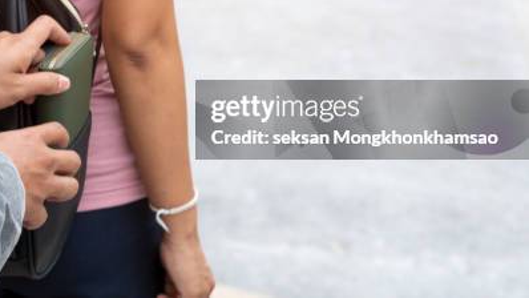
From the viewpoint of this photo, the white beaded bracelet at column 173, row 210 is 6.6 ft away.
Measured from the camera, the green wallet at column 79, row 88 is 5.8 ft away.
